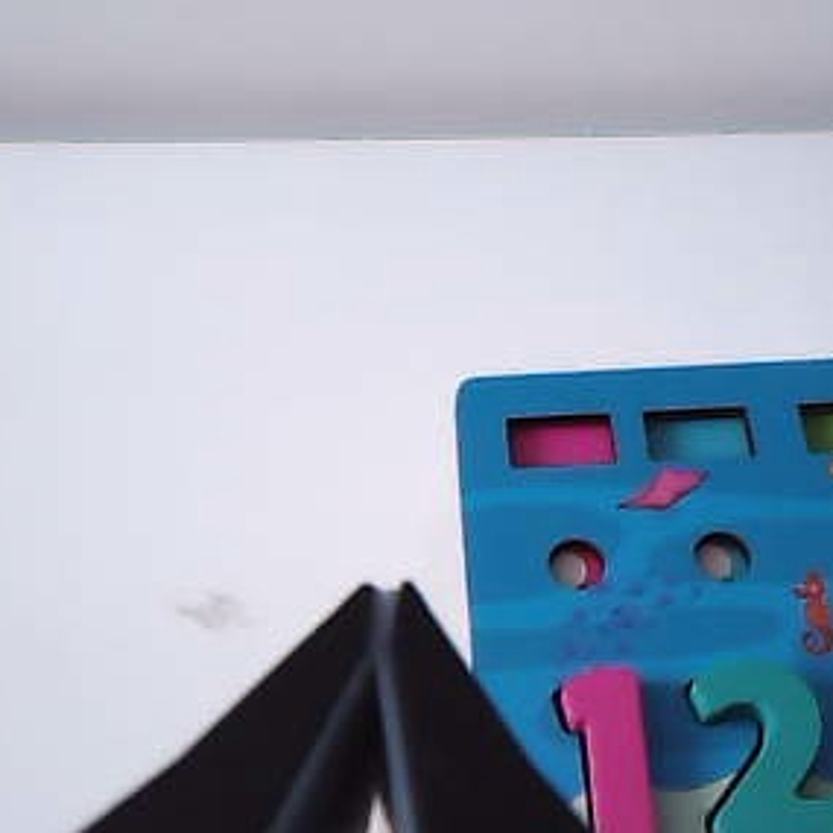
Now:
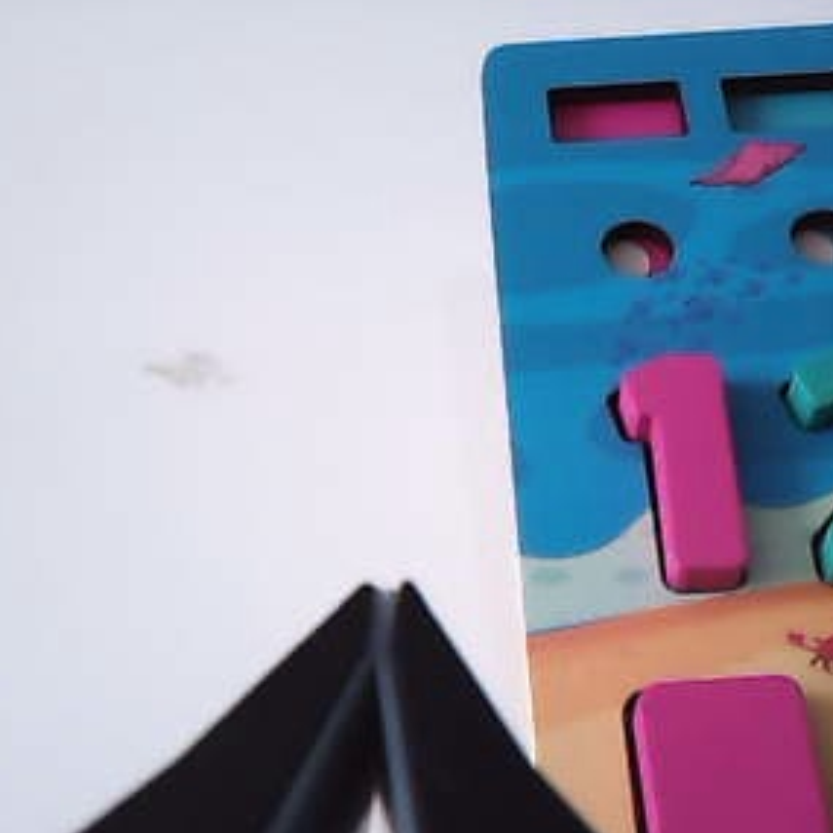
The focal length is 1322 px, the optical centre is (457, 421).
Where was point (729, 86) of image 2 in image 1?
[649, 417]
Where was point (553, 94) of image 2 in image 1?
[512, 423]
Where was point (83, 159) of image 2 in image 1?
[113, 403]
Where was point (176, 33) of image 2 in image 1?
[189, 275]
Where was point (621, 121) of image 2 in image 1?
[565, 445]
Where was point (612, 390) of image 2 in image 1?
[556, 688]
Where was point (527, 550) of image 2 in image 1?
hidden
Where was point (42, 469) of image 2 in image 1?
[93, 708]
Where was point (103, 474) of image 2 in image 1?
[144, 714]
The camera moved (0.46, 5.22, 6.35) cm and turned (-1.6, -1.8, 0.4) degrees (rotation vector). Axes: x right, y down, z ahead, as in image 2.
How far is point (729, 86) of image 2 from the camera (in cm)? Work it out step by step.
Match in image 1: (649, 417)
Lens distortion: small
Corrected for the turn = (649, 417) rotated by (1.6, 1.8, -0.4) degrees = (692, 378)
Disparity in y = 378 - 86 = 292 px
Pixels from centre = 378 - 421 = -43 px
Depth = (focal length × move down - pixels from centre × move ahead) / disparity = (1322 × 5.22 - (-43) × 6.35) / 292 = (6900.84 - (-273.05)) / 292 = 7173.89 / 292 = 24.6 cm
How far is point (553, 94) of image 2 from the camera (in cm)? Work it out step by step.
Match in image 1: (512, 423)
Lens distortion: small
Corrected for the turn = (512, 423) rotated by (1.6, 1.8, -0.4) degrees = (554, 386)
Disparity in y = 386 - 94 = 292 px
Pixels from centre = 386 - 421 = -35 px
Depth = (focal length × move down - pixels from centre × move ahead) / disparity = (1322 × 5.22 - (-35) × 6.35) / 292 = (6900.84 - (-222.25)) / 292 = 7123.09 / 292 = 24.4 cm
